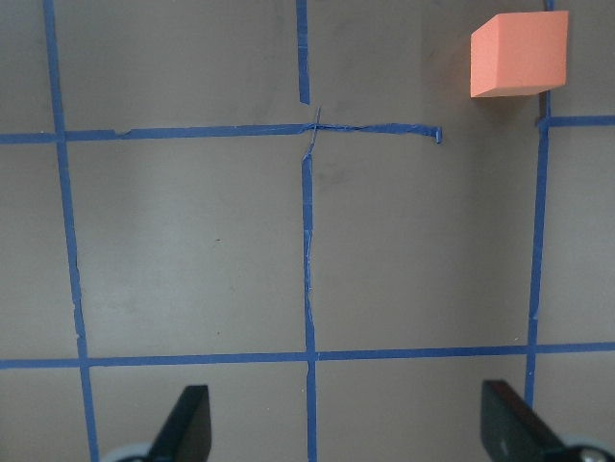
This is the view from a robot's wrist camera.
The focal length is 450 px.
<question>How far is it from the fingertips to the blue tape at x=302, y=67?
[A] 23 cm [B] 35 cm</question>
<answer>[B]</answer>
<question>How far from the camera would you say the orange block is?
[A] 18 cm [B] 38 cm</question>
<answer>[B]</answer>
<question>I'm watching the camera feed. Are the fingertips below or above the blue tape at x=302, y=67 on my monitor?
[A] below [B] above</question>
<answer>[A]</answer>
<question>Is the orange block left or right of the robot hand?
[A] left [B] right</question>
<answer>[B]</answer>
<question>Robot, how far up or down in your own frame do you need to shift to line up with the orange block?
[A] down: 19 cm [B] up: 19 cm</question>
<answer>[B]</answer>
